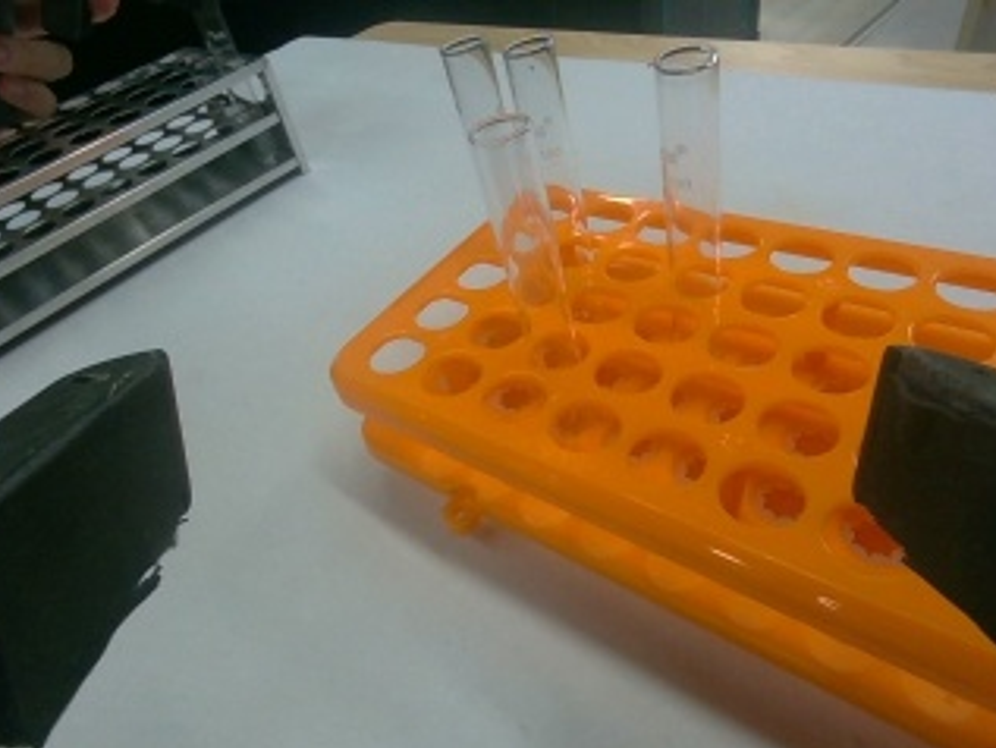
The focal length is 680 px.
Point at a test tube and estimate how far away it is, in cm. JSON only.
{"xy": [686, 67], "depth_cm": 16.1}
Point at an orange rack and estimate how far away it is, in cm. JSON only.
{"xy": [655, 447], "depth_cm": 17.1}
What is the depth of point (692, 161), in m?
0.176
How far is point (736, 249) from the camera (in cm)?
24.4
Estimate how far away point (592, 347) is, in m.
0.196
